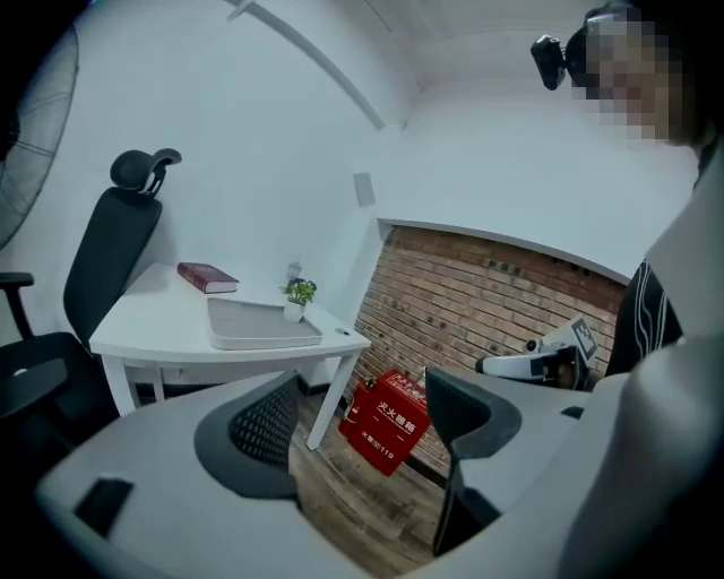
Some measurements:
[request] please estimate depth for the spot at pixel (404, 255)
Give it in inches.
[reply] 43.0 in
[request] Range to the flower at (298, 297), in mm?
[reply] 528 mm
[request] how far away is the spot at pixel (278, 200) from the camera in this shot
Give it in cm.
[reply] 75.5 cm
